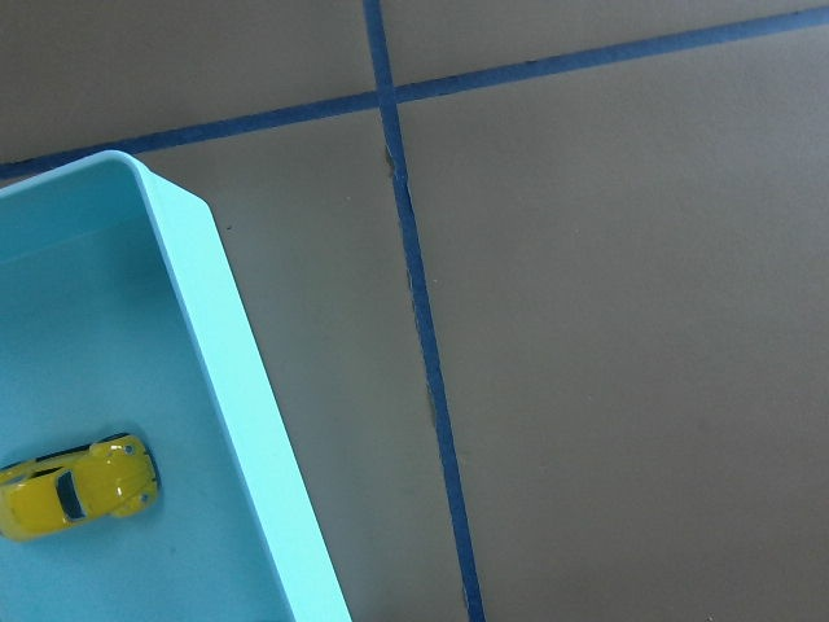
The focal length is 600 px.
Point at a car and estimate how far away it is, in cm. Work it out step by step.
Position in the image: (79, 487)
Opposite edges: (66, 453), (83, 521)
Apparent span = sqrt((83 - 66)**2 + (521 - 453)**2) = 70 px
True span ~ 4.3 cm
Depth = focal length * true span / apparent span = 600 * 4.3 / 70 = 36.9 cm
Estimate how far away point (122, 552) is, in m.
0.388
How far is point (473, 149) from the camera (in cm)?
36.0
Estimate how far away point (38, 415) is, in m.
0.381
